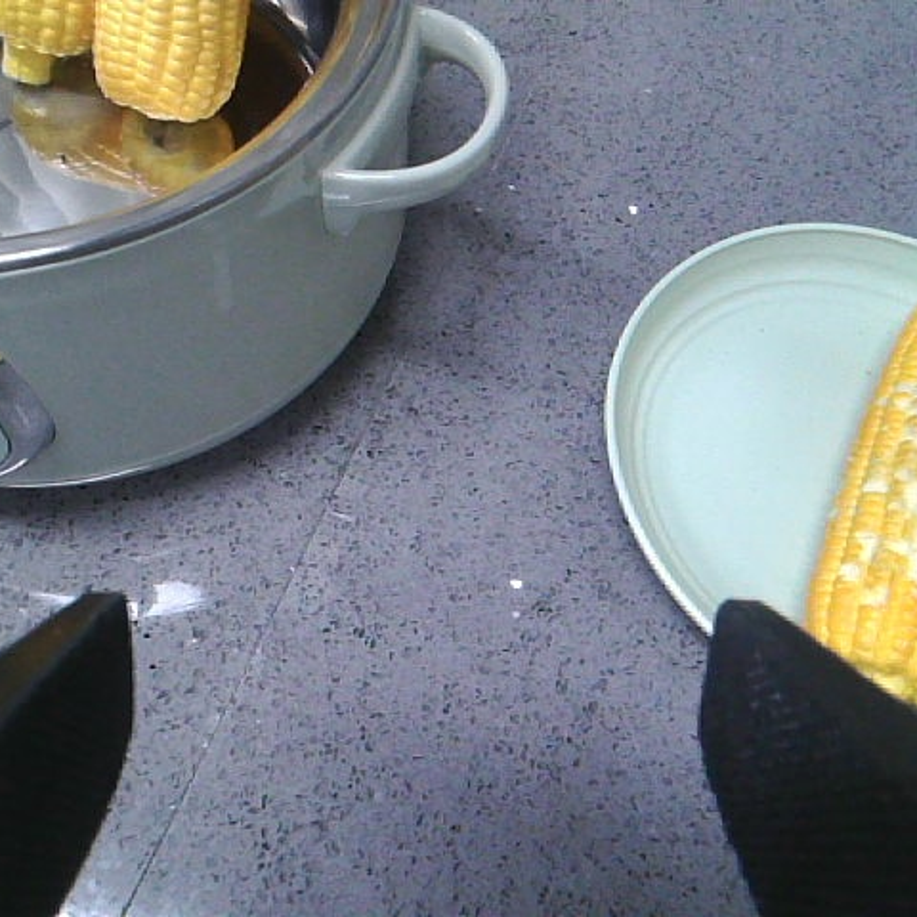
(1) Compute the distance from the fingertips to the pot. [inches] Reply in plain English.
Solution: The distance separating the pot from the fingertips is 6.3 inches.
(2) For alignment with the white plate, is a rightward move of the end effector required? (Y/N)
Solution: Y
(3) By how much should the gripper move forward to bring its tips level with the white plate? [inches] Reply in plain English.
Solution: Ignoring sideways offset, the white plate is ahead of the fingertips along the gripper's axis by 10.0 inches.
